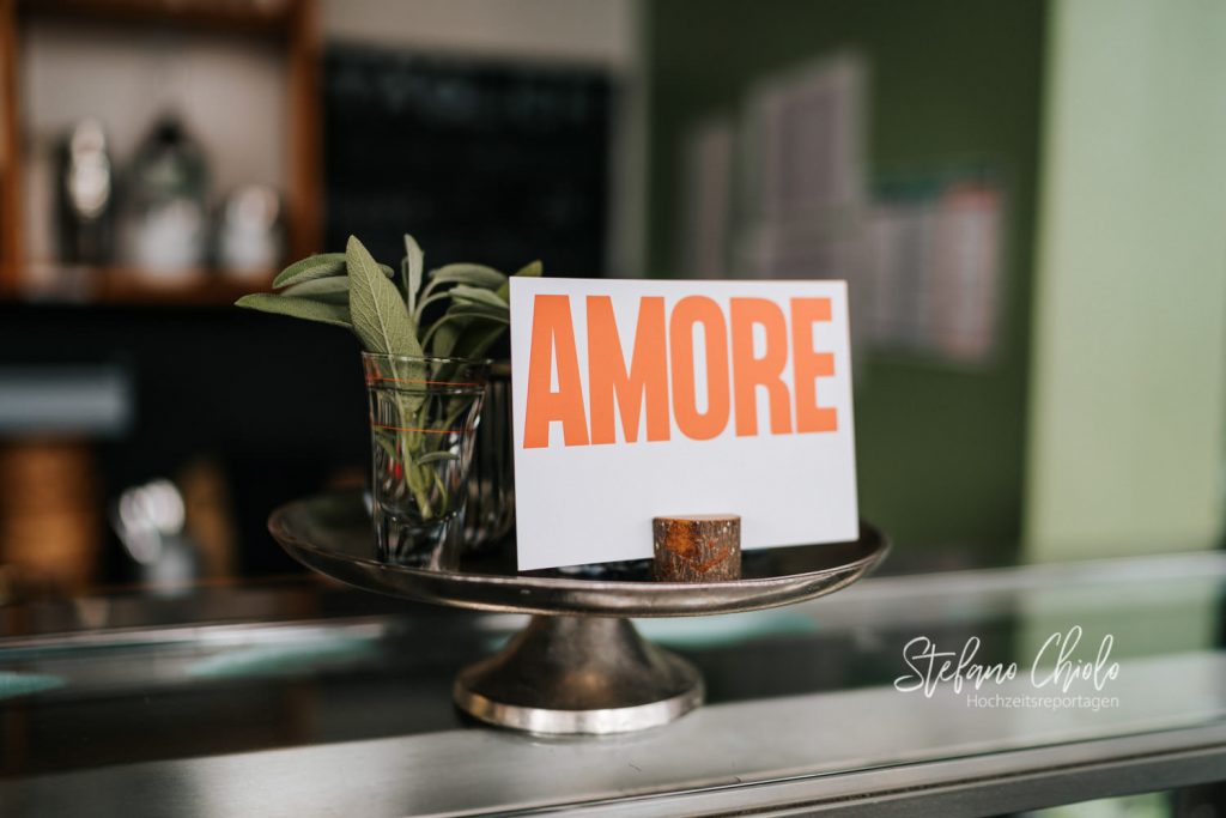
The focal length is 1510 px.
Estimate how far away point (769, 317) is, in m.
0.698
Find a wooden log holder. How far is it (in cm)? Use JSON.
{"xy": [697, 549], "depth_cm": 63.9}
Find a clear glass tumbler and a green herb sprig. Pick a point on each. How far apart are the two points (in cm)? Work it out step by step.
Clear glass tumbler: at (420, 453), depth: about 65.8 cm
Green herb sprig: at (398, 301), depth: about 64.5 cm
Difference in the image plane: about 6.6 cm
Depth difference = 65.8 - 64.5 = 1.3 cm
Total distance = sqrt(difference in the image plane^2 + depth difference^2) = sqrt(6.6^2 + 1.3^2) = 6.7 cm
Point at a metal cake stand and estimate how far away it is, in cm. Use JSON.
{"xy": [568, 619], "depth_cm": 69.1}
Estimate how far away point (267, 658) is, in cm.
77.1
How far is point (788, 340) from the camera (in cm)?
70.2
